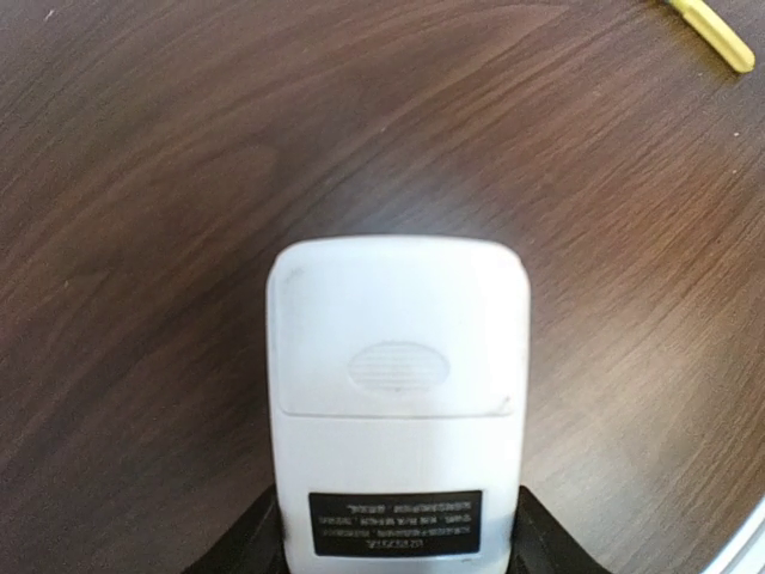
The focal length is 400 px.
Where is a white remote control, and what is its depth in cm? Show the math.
Position in the image: (399, 334)
Edges: (270, 405), (525, 405)
Span in pixels = 525 - 270 = 255 px
Physical span ≈ 5.2 cm
Distance from the camera = focal length · physical span / span in pixels = 400 · 5.2 / 255 = 8.2 cm
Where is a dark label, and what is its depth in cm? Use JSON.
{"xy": [434, 523], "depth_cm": 7.5}
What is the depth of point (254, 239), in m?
0.146
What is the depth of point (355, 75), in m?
0.159
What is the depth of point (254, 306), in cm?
14.1
